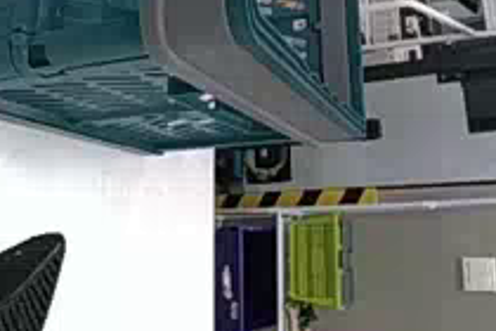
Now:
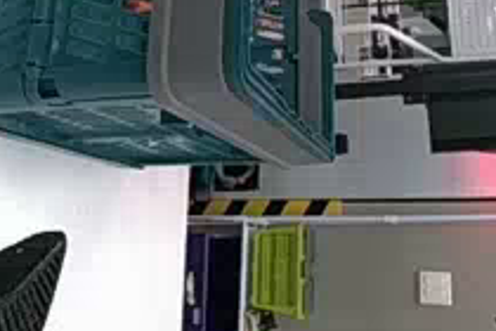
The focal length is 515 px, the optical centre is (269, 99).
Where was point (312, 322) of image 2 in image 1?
[353, 313]
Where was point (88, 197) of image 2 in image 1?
[105, 185]
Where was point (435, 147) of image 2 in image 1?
[473, 128]
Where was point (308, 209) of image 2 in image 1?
[343, 197]
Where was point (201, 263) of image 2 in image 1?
[237, 256]
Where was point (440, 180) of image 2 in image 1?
[479, 162]
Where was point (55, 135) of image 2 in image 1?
[61, 118]
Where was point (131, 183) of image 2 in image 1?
[149, 170]
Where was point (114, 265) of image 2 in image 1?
[137, 257]
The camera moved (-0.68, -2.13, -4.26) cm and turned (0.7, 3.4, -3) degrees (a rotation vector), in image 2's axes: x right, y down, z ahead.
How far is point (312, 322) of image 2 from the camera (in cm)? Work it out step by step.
Same point in image 1: (353, 313)
Lens distortion: small
Without the rotation = (353, 313) rotated by (-0.7, -3.4, 3) degrees = (311, 322)
Parallax in x = 311 - 312 = -1 px, too small to triangulate
Depth by eye: about 216.1 cm
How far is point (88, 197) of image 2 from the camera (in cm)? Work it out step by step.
Same point in image 1: (105, 185)
Lens distortion: small
Without the rotation = (105, 185) rotated by (-0.7, -3.4, 3) degrees = (66, 184)
Parallax in x = 66 - 88 = -22 px
Pixels from centre = 66 - 269 = -203 px
Depth = (focal length * move right - pixels from centre * move ahead) / parallax = (515 * (-0.68) - (-203) * (-4.26)) / (-22) = (-350.2 - 864.78) / (-22) = -1214.98 / (-22) = 55.2 cm
